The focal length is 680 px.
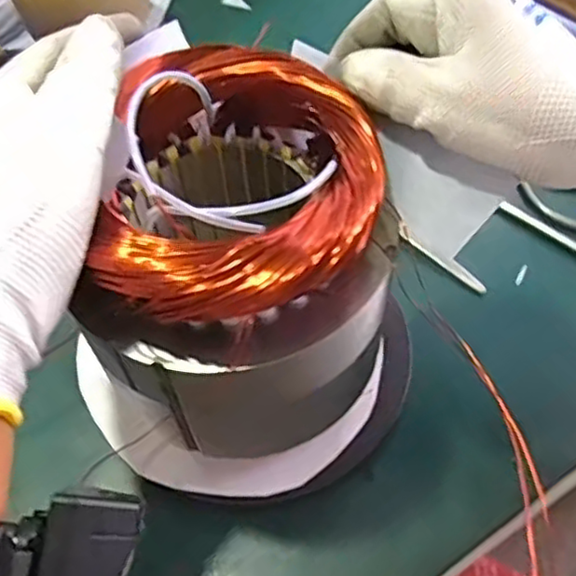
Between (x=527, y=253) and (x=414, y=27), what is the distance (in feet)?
0.785

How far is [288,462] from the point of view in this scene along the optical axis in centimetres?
38.5

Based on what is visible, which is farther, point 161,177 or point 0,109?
point 161,177

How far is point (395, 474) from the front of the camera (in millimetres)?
390

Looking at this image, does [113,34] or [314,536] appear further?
[314,536]

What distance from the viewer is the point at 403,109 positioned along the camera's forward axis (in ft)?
0.911

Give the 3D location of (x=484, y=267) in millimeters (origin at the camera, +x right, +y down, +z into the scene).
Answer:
(135, -13, 464)

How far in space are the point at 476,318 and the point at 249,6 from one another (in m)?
0.377

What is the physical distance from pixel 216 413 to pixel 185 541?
0.318ft

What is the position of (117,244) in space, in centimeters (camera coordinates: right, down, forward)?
(-6.4, -1.6, 25.6)

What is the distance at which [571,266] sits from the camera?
469mm

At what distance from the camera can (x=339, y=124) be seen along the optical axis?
0.934ft

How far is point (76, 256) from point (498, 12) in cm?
18.2

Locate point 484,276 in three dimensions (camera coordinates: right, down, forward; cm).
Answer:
(13.4, -0.8, 46.2)

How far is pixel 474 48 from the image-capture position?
26.3cm

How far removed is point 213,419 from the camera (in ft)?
1.087

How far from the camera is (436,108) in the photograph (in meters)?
0.267

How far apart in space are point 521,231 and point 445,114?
0.238m

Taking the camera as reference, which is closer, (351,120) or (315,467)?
(351,120)

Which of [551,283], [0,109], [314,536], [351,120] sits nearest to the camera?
[0,109]

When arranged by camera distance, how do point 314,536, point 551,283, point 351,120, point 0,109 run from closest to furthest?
point 0,109 < point 351,120 < point 314,536 < point 551,283

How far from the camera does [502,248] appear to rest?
1.550 feet

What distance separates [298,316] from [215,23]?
42.5 centimetres
